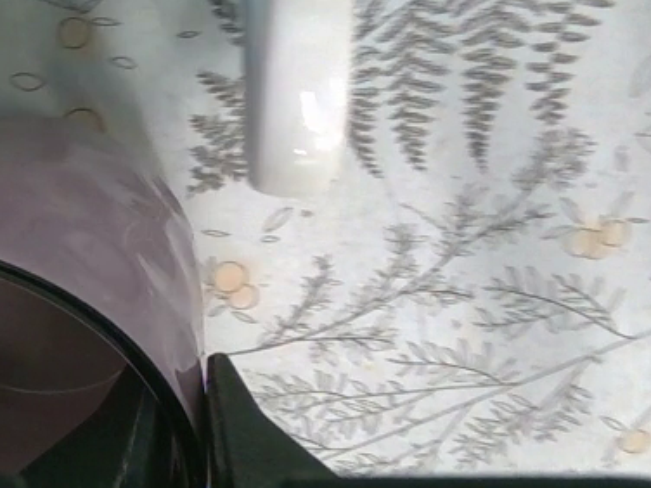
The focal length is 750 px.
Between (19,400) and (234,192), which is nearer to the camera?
(19,400)

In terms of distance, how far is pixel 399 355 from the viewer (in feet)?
0.775

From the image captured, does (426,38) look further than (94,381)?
Yes

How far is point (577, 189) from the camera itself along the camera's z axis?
23.1 centimetres

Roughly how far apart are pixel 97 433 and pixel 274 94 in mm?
62

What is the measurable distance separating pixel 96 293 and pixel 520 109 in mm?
151

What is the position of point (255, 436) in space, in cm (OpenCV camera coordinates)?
(-0.9, 2.5, 9.5)

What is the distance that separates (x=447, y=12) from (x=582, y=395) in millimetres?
131

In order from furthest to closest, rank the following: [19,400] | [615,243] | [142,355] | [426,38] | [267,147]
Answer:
[615,243] → [426,38] → [19,400] → [267,147] → [142,355]

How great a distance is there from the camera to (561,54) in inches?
8.55

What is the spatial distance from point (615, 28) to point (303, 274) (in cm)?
10.7

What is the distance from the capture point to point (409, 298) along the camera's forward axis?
231 millimetres

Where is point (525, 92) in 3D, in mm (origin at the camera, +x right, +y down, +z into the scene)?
(53, -42, 218)

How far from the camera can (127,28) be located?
0.617ft

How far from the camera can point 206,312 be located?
218 mm

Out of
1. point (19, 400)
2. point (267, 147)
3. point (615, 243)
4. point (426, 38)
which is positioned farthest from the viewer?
point (615, 243)

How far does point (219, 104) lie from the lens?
20.0cm

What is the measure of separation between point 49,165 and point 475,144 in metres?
0.126

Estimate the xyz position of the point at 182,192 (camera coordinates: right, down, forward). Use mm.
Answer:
(-40, -14, 205)

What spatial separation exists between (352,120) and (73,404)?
10.6cm

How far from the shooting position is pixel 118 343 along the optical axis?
0.104 metres

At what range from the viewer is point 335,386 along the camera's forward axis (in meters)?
0.235

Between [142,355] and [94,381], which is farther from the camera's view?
[94,381]
